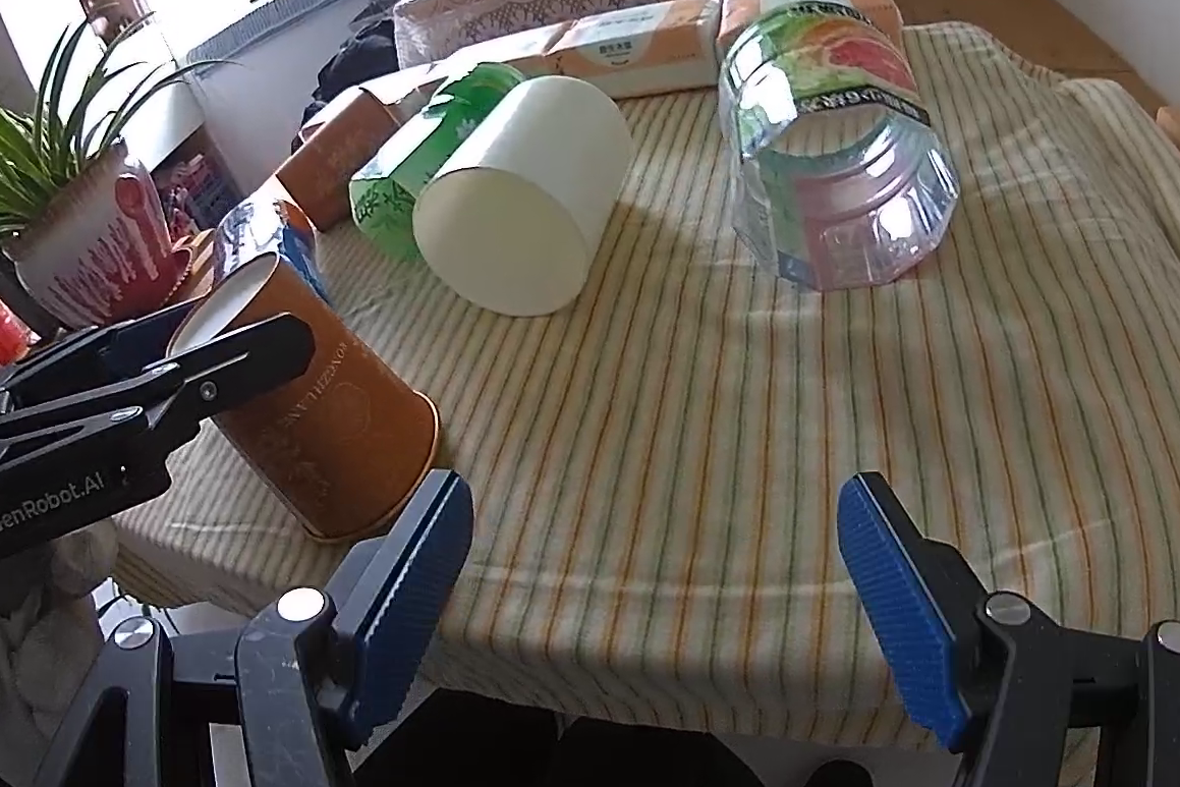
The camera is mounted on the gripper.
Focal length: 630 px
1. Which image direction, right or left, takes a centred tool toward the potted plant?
left
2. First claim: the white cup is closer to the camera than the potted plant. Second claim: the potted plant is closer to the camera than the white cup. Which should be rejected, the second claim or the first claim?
the second claim
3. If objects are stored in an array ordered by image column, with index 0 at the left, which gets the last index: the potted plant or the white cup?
the white cup
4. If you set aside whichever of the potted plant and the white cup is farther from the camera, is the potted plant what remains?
no
